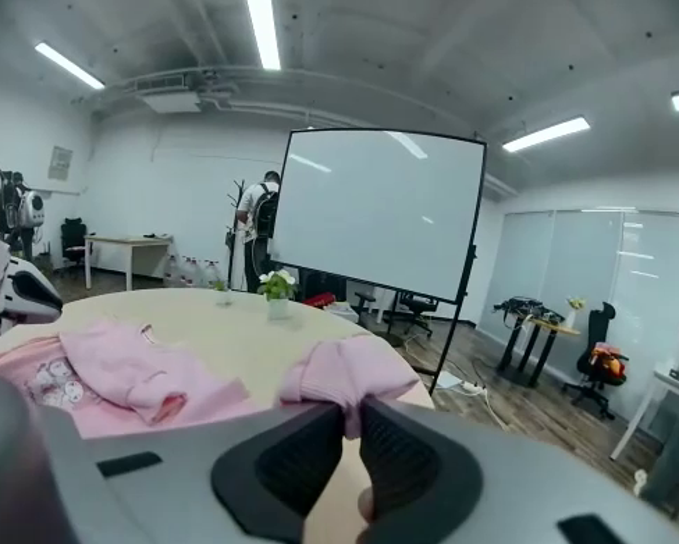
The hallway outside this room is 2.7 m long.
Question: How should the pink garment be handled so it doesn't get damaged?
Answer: Hold it gently and avoid pulling hard.

Question: Which one is farther, camera-wise: the potted plant at (273, 287) or the surface at (372, 149)?
Answer: surface at (372, 149)

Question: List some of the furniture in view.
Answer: Round table, desks, office chairs, coat rack

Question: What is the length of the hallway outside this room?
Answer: 2.7 m

Question: Please tell me the depth of the surface at (457, 330) as seen from the camera. [metres] Number only.
Answer: 3.31

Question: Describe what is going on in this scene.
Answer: A gripper is holding part of a pink garment over a round, pale table in a large room with white walls. Behind the table are a big board on a stand, some desks and office chairs, and a person wearing a backpack. Long ceiling lights brighten the room.

Question: Depth to the surface at (259, 405), please. [metres] Number only.
Answer: 0.26

